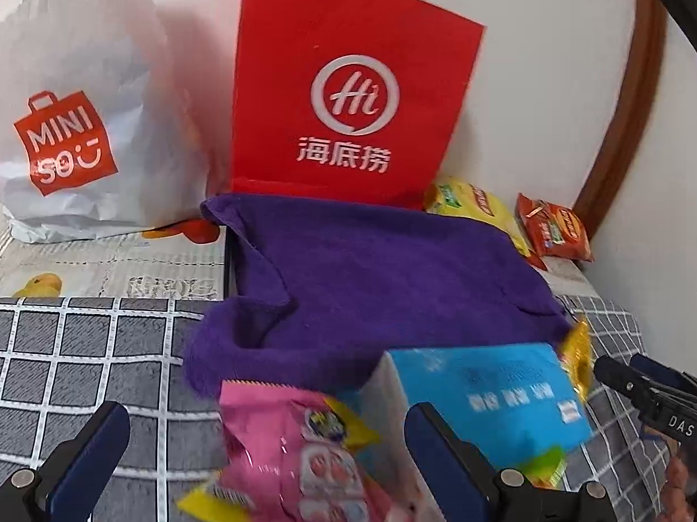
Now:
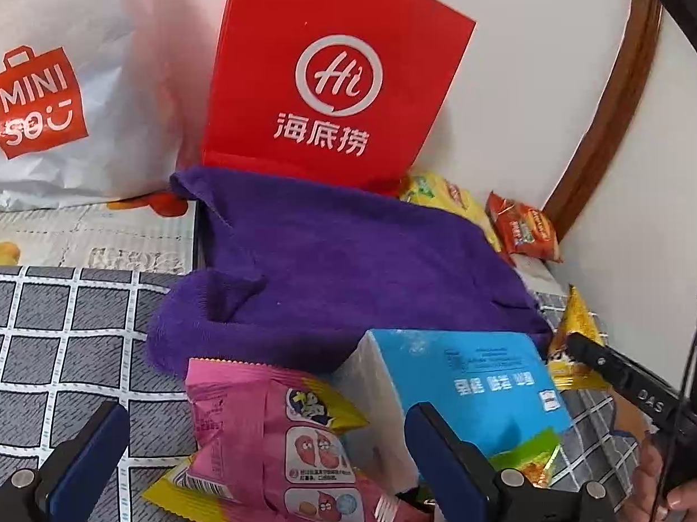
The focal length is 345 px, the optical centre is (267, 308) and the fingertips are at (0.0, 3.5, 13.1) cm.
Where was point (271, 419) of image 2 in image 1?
[288, 437]
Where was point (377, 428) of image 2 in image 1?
[395, 443]
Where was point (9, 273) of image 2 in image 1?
[52, 304]
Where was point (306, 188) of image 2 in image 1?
[332, 209]
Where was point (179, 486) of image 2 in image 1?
[210, 496]
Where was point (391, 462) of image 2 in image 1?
[405, 474]
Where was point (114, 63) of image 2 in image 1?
[135, 102]
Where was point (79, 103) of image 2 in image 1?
[106, 141]
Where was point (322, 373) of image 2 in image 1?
[346, 391]
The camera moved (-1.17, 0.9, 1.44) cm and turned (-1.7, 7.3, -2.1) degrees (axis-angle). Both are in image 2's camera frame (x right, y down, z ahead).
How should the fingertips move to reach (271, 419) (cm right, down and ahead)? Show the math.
Match in image 1: (288, 437)
Lens distortion: small
Without the rotation = (288, 437) rotated by (1.7, -7.3, 2.1) degrees = (239, 425)
Disparity in x = 239 - 271 = -32 px
Pixels from centre = 239 - 267 = -28 px
Depth = (focal length * move right - pixels from centre * move ahead) / disparity = (345 * (-1.17) - (-28) * 1.44) / (-32) = (-403.65 - (-40.32)) / (-32) = -363.33 / (-32) = 11.4 cm
Right of the camera = (x - centre x) * depth / focal length = (271 - 267) * 11.4 / 345 = 0.1 cm
Down from the camera = (y - centre y) * depth / focal length = (419 - 308) * 11.4 / 345 = 3.7 cm
Offset = (right, down, depth) - fingertips = (0.1, 3.7, 11.4) - (0.0, 3.5, 13.1) = (0.1, 0.2, -1.7) cm
If I closed now, would that point be between the fingertips? yes
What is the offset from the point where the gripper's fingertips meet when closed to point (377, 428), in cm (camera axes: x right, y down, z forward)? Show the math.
Match in image 1: (395, 443)
Lens distortion: too large to triangulate
Depth by eye ≈ 15.9 cm
Right of the camera ≈ 5.5 cm
Down from the camera ≈ 6.0 cm
Offset = (right, down, depth) - fingertips = (5.5, 6.0, 15.9) - (0.0, 3.5, 13.1) = (5.5, 2.5, 2.8) cm
If I closed now, would that point be between the fingertips? no
